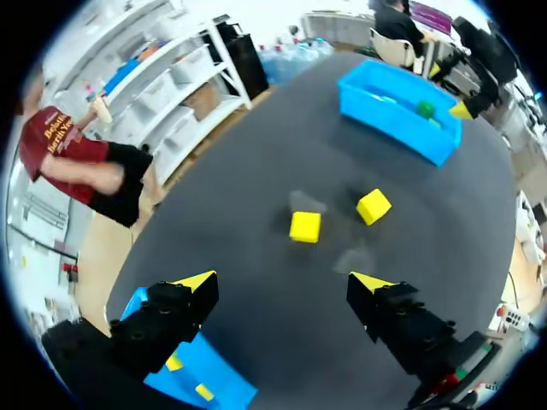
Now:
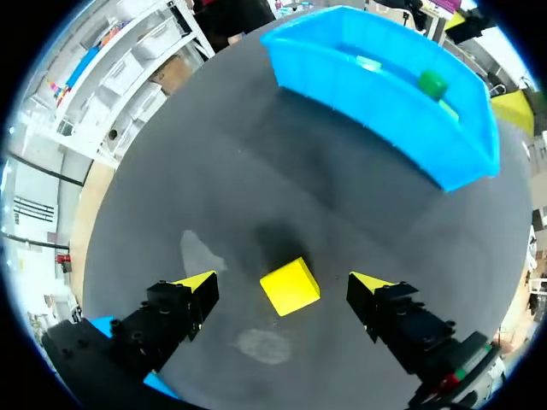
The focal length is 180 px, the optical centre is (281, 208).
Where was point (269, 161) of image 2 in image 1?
[345, 153]
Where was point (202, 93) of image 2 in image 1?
[283, 112]
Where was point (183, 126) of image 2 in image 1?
[275, 131]
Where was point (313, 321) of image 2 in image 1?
[385, 237]
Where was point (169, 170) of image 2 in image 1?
[271, 156]
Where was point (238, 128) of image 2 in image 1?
[321, 135]
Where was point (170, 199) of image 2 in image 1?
[276, 173]
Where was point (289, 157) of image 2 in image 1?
[355, 151]
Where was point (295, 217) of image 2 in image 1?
[365, 179]
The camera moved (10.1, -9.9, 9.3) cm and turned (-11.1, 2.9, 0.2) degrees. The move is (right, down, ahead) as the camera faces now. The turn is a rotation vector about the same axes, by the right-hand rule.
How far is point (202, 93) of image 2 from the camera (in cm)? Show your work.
Same point in image 1: (283, 112)
Lens distortion: too large to triangulate
Depth by eye ≈ 20.2 cm
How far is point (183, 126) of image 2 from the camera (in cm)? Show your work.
Same point in image 1: (275, 131)
Lens distortion: too large to triangulate
Depth by eye ≈ 19.3 cm
